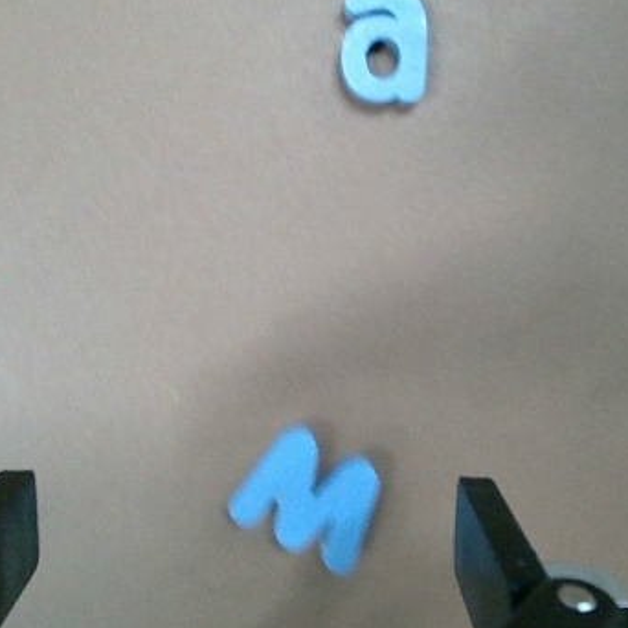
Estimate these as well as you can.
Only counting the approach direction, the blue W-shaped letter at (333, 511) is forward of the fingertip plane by 3.4 cm.
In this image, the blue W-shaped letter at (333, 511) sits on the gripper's right.
